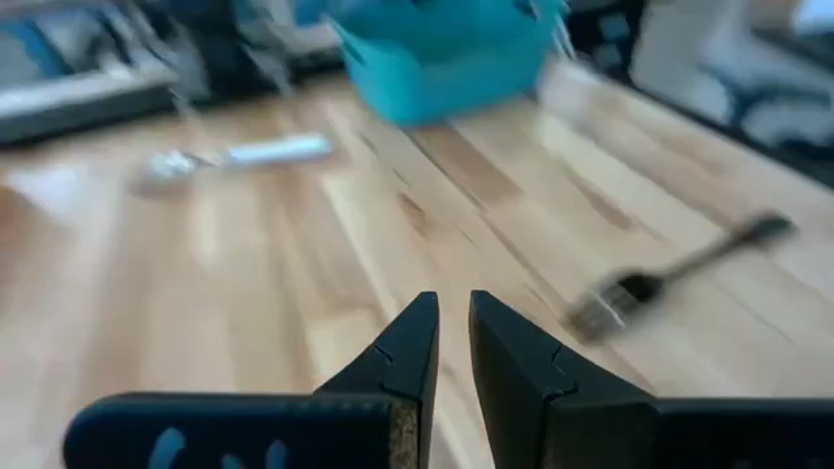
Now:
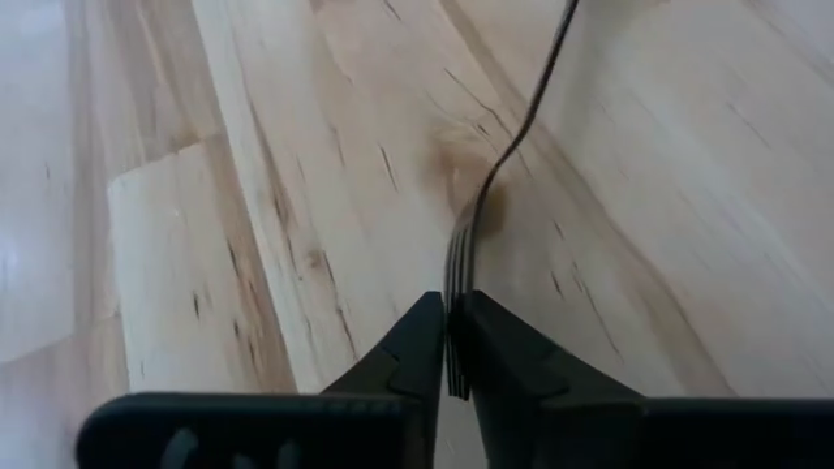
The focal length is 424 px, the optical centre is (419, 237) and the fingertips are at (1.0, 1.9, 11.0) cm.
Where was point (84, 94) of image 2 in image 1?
[281, 276]
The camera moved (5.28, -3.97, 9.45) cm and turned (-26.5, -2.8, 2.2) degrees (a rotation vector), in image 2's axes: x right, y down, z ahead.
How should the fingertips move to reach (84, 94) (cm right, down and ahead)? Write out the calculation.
Same point in image 1: (281, 276)
Lens distortion: small
With the camera's turn undone = (281, 276) rotated by (26.5, 2.8, -2.2) degrees = (294, 79)
Parallax in x = 294 - 84 = 210 px
Pixels from centre = 294 - 419 = -125 px
Depth = (focal length · move right - pixels from centre · move ahead) / parallax = (424 · 5.28 - (-125) · 9.45) / 210 = (2238.72 - (-1181.25)) / 210 = 3419.97 / 210 = 16.3 cm
Right of the camera ≈ -13.1 cm
Down from the camera ≈ -5.6 cm
From the fingertips = (right, down, depth) - fingertips = (-13.1, -5.6, 16.3) - (1.0, 1.9, 11.0) = (-14.1, -7.5, 5.3) cm
Would the fingertips close on that exact spot? no
